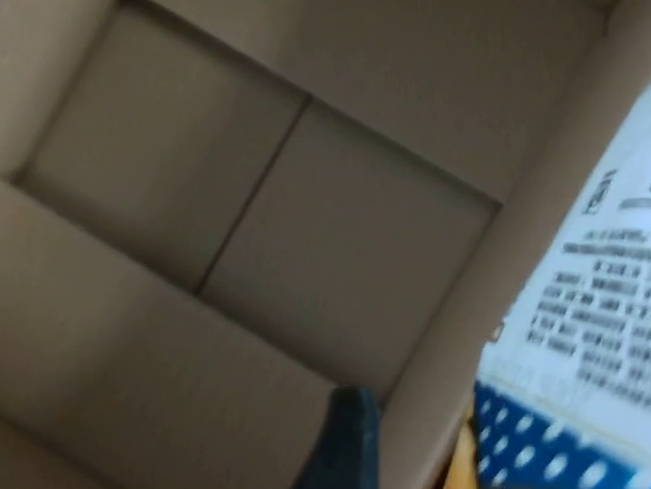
i need the depth for the spot at [281, 181]
(in cm) Tell me briefly. -> Close to 33.8 cm.
i need the depth for the spot at [53, 164]
(in cm) Tell me briefly. -> Close to 34.5 cm.
i need the depth for the spot at [311, 92]
(in cm) Tell me briefly. -> Close to 33.4 cm.
i need the depth for the spot at [63, 381]
(in cm) Tell me briefly. -> Close to 33.4 cm.
i need the depth for the spot at [385, 365]
(in cm) Tell me briefly. -> Close to 32.9 cm.
i need the depth for the spot at [423, 256]
(in cm) Tell me briefly. -> Close to 33.0 cm.
